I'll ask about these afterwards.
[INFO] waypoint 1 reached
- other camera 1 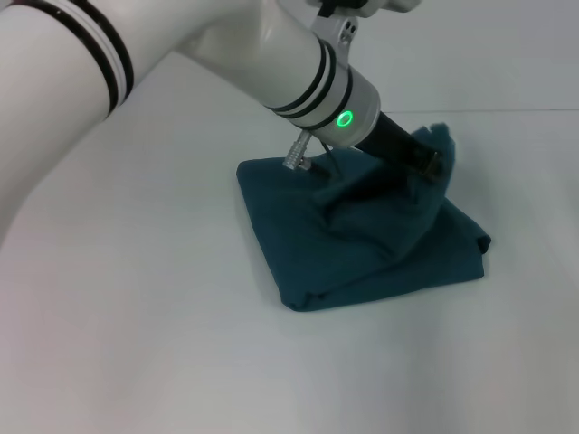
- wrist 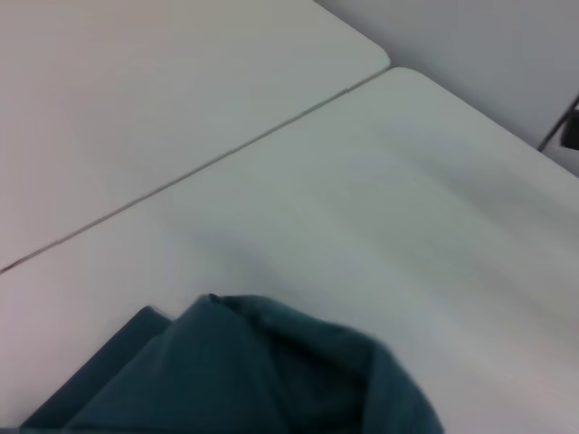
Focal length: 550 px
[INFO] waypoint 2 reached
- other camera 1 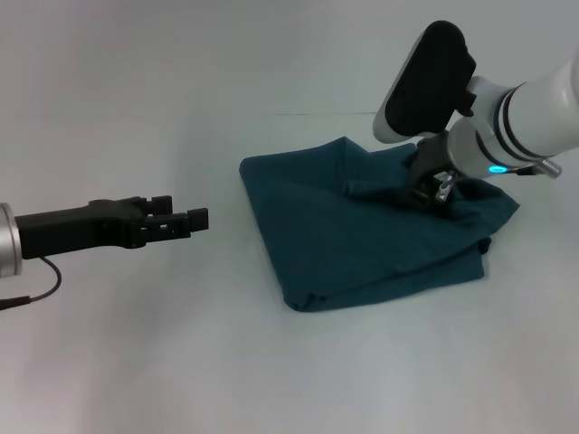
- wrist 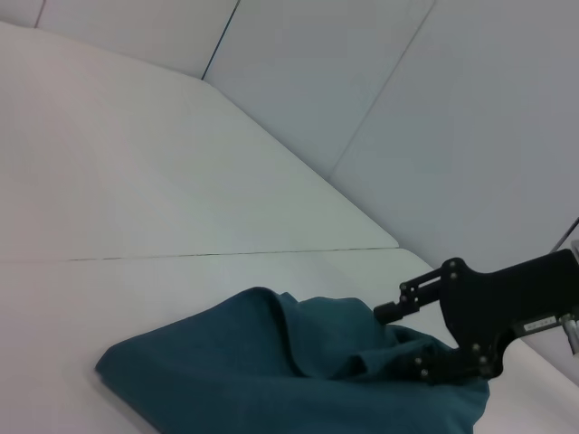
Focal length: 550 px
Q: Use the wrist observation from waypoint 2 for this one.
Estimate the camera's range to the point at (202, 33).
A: The point at (202, 33) appears at a camera distance of 111.9 centimetres.
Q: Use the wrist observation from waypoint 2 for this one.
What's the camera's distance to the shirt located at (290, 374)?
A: Relative to the camera, the shirt located at (290, 374) sits at a depth of 44.0 centimetres.
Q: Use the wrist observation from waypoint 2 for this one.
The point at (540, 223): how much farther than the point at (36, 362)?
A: Compared with the point at (36, 362), the point at (540, 223) is farther from the lens by 48.3 centimetres.
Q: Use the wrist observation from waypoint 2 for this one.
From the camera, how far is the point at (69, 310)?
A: The point at (69, 310) is at a depth of 38.1 centimetres.
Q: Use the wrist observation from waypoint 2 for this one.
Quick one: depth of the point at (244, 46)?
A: The camera sees the point at (244, 46) at a depth of 113.1 centimetres.
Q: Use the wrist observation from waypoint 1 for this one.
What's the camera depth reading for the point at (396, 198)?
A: From where the picture was taken, the point at (396, 198) is about 47.6 centimetres away.
